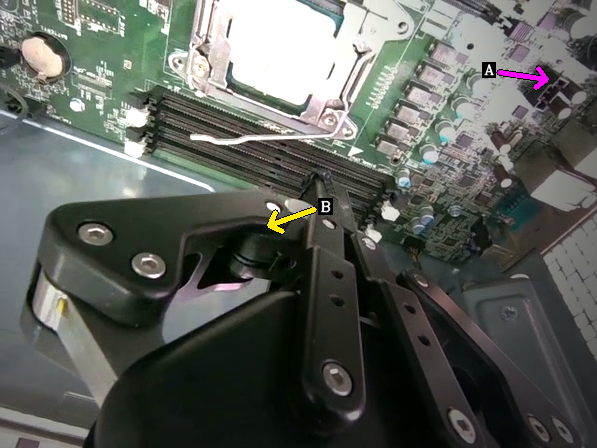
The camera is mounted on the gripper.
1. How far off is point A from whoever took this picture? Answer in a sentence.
I'd say 16.8 centimeters.
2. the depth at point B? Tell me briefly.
Somewhere near 11.3 centimeters.
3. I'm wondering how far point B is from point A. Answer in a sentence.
I'd say 15.0 centimeters.
